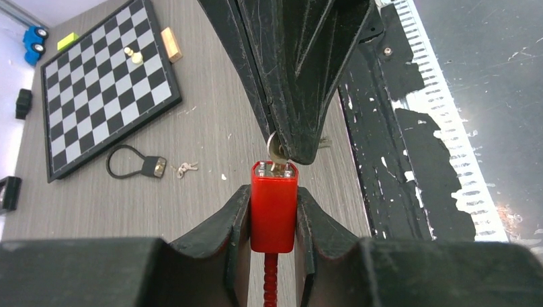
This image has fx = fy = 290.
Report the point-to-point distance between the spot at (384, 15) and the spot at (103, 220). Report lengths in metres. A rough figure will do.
0.56

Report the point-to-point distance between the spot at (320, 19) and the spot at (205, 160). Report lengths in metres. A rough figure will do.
0.38

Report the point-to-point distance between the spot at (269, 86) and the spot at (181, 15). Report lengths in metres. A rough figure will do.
0.57

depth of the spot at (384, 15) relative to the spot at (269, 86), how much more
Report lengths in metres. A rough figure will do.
0.31

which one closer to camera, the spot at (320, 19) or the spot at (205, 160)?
spot at (320, 19)

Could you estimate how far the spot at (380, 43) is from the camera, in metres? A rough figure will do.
0.41

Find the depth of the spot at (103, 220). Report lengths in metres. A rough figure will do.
0.50

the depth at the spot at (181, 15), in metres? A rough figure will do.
0.59

